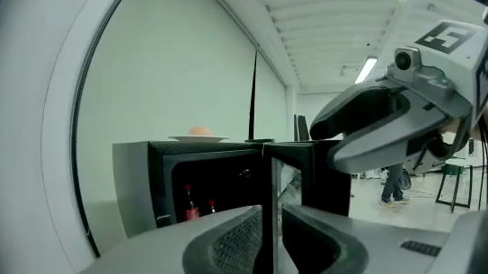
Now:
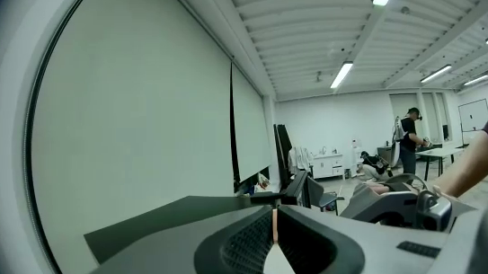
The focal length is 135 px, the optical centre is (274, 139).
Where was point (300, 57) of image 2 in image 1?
[325, 49]
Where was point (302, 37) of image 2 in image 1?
[326, 29]
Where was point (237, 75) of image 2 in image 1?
[262, 63]
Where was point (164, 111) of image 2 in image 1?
[192, 85]
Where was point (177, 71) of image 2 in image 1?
[206, 53]
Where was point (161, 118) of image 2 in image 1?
[189, 89]
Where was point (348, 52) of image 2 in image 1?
[374, 48]
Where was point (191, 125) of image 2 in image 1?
[215, 100]
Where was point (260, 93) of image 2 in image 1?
[283, 83]
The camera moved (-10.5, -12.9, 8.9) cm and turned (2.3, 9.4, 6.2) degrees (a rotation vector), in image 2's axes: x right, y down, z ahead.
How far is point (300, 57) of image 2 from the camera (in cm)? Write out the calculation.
Same point in image 1: (325, 49)
Lens distortion: too large to triangulate
Depth by eye ≈ 247.9 cm
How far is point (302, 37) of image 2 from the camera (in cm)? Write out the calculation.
Same point in image 1: (326, 29)
Lens distortion: too large to triangulate
Depth by eye ≈ 190.8 cm
